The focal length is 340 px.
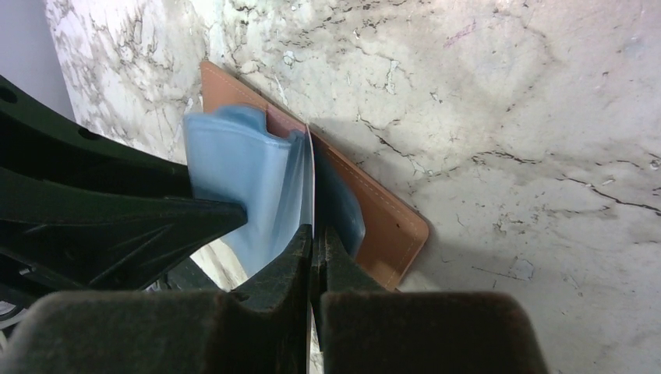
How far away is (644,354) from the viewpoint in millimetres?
93

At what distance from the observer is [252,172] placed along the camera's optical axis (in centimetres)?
17.3

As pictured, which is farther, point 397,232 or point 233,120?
point 233,120

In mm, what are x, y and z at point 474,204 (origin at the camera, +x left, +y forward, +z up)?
(-48, 115, -5)

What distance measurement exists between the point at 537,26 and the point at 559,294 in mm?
79

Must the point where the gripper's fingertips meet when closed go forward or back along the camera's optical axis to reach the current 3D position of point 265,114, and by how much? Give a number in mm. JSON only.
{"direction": "forward", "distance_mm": 24}

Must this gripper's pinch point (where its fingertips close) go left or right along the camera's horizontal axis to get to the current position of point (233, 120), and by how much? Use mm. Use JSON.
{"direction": "left", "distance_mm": 43}

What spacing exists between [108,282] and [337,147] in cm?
13.4

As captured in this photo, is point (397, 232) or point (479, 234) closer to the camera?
point (479, 234)

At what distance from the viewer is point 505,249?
11.2cm

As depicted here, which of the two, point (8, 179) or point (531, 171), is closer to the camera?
point (531, 171)

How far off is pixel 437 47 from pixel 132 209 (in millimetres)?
144

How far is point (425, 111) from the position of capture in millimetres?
118

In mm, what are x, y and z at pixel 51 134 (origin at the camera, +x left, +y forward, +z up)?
(127, 151, 25)

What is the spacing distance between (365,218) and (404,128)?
0.150 feet

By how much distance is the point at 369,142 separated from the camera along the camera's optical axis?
0.139 metres

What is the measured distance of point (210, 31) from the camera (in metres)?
0.199

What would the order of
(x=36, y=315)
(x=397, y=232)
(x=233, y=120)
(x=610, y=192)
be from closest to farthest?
(x=36, y=315) < (x=610, y=192) < (x=397, y=232) < (x=233, y=120)

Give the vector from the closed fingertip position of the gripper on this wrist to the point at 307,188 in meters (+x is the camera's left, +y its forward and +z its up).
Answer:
(0.005, 0.012, 0.019)

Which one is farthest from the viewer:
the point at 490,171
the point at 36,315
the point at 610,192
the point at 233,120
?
the point at 233,120

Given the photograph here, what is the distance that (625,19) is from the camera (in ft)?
0.251

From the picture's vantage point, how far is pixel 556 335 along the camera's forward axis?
108 millimetres

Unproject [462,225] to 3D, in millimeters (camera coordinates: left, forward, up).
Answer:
(-46, 121, -13)

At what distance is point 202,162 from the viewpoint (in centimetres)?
18.4

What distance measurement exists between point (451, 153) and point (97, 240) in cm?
16.0

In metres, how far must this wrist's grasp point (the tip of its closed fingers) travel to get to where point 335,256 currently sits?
0.047

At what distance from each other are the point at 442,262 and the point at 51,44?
700 millimetres
